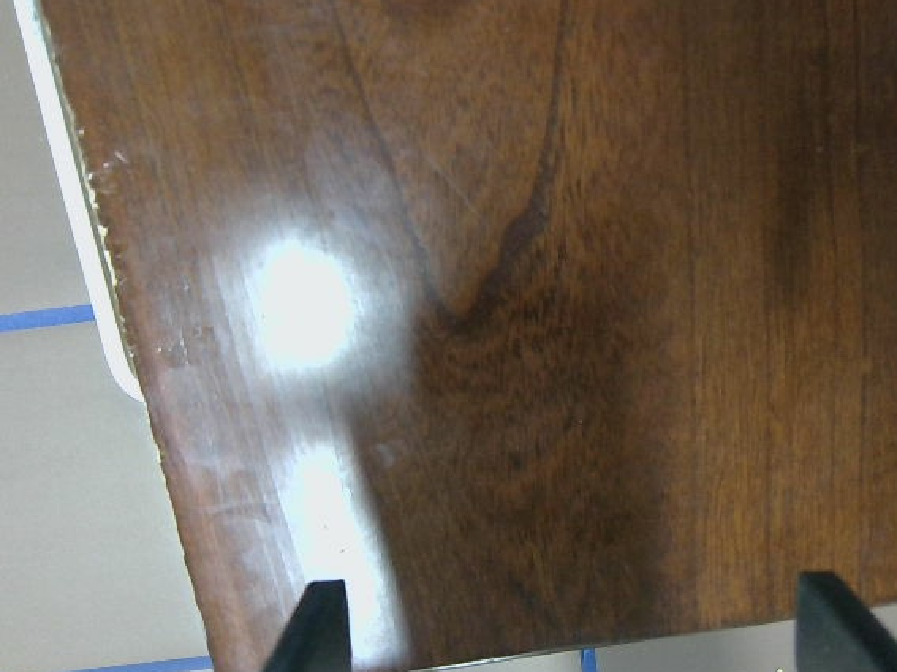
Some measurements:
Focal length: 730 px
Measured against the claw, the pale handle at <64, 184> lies left.
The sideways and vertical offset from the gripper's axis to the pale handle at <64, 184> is 10.5 in to the left and 4.3 in up.
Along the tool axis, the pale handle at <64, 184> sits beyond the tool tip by 10.4 in.
